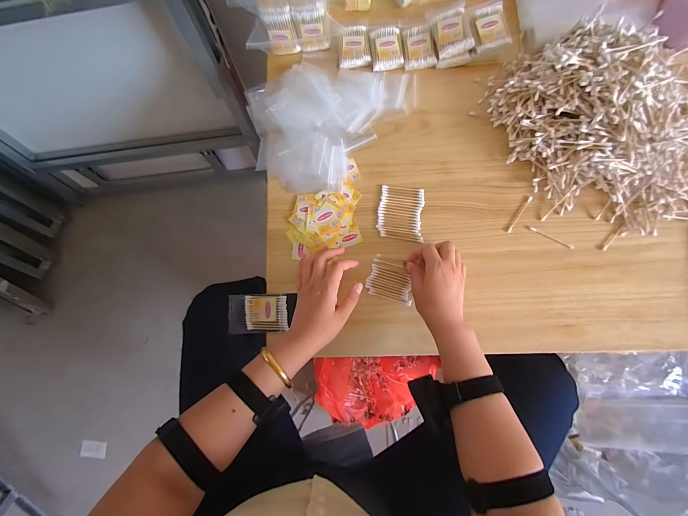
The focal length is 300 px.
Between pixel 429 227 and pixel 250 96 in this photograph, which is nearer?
pixel 429 227

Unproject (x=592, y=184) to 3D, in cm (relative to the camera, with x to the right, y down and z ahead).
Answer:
(39.8, -11.7, 48.3)

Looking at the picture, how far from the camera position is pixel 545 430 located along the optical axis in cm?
45.2

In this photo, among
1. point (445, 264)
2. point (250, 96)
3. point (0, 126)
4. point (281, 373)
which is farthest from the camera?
point (0, 126)

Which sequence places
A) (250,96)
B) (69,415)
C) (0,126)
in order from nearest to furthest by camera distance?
(250,96)
(0,126)
(69,415)

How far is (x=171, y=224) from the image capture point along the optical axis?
112.3 centimetres

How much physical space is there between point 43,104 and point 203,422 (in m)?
1.15

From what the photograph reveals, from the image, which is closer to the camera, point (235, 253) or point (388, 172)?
point (388, 172)

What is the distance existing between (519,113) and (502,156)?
6.7 cm

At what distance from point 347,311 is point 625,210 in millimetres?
466

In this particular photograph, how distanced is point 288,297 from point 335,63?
442 mm

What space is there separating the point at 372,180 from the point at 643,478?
1.04 meters

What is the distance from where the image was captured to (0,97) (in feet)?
2.71

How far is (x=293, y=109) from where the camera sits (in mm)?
539

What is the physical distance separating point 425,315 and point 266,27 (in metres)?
0.56

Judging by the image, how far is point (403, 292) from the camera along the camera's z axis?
49.9 centimetres

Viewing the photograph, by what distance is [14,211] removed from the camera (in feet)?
3.10

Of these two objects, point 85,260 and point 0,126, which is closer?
point 0,126

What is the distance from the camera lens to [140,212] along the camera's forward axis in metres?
1.08

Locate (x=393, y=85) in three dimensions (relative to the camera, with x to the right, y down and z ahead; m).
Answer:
(0.088, -0.307, 0.539)

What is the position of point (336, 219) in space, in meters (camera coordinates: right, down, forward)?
(-0.013, -0.067, 0.526)

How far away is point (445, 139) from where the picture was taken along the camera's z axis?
1.744ft

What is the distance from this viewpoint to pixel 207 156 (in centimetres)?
94.4
